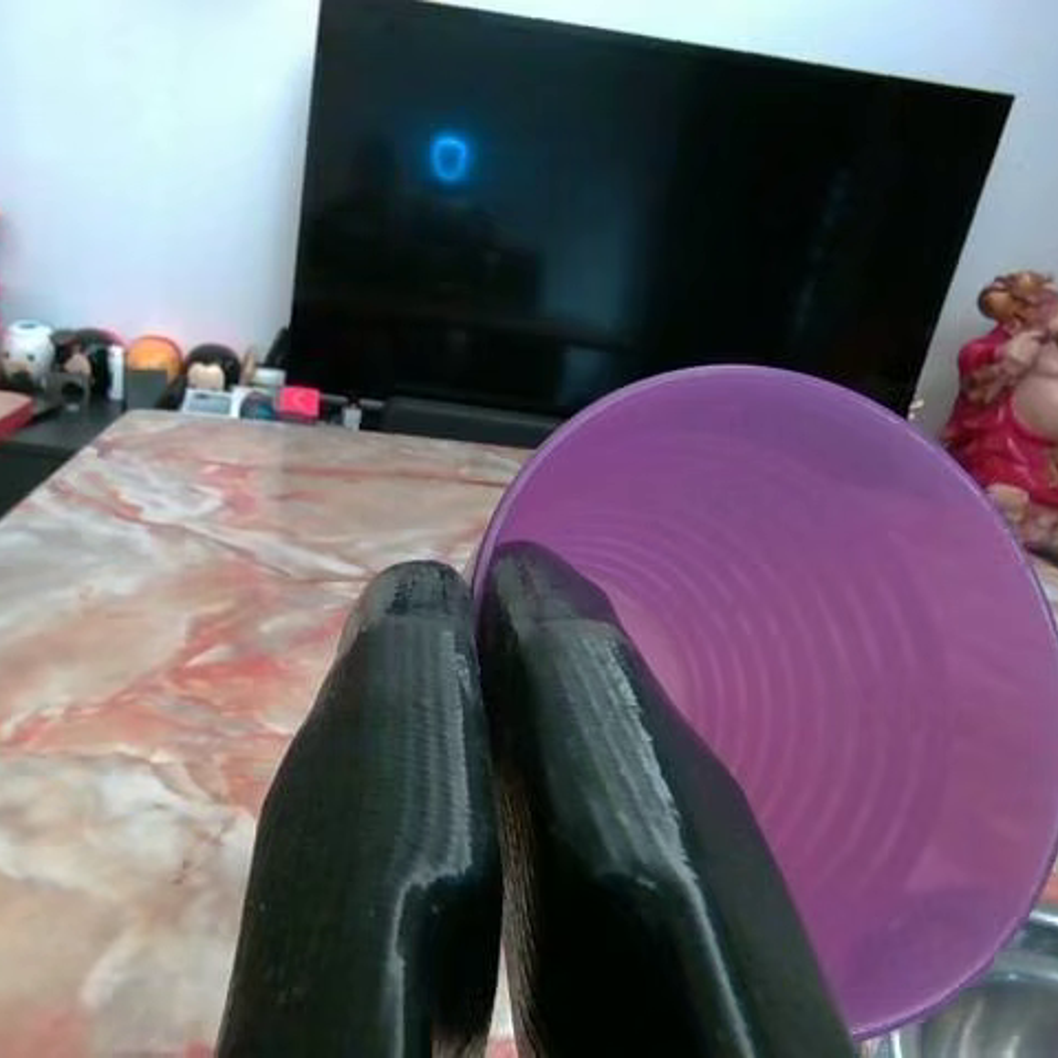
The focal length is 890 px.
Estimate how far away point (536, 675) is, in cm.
7.1
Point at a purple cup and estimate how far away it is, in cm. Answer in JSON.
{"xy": [827, 596], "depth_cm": 13.1}
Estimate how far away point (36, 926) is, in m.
0.298
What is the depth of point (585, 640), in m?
0.073
